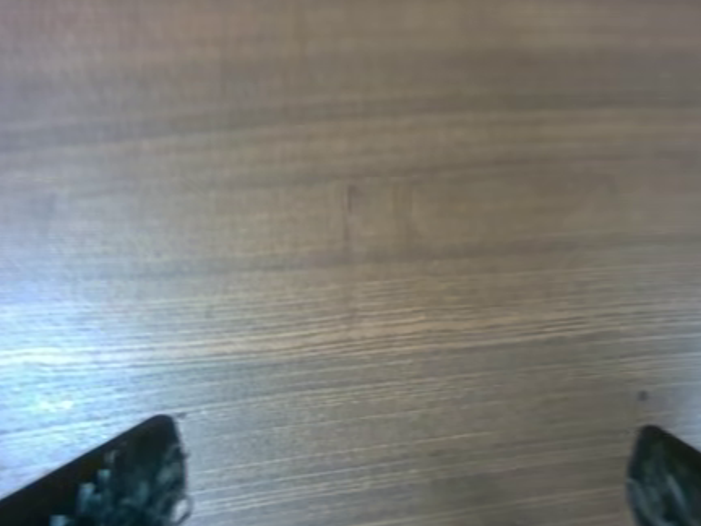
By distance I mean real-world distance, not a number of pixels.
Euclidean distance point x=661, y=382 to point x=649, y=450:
23 cm.
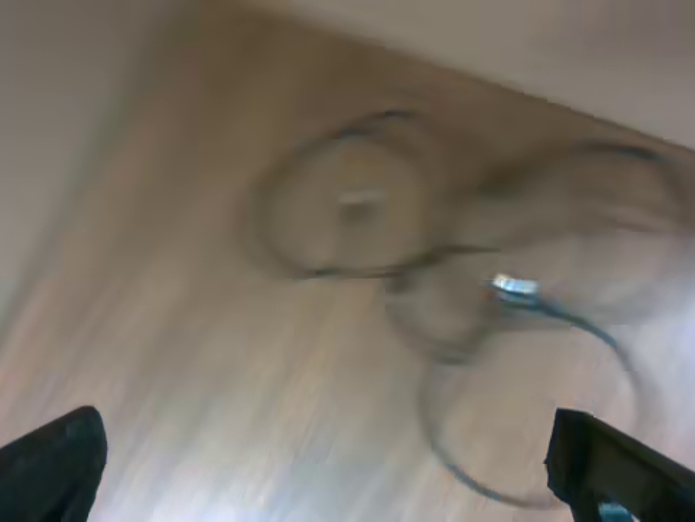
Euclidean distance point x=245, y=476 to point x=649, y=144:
50 cm.
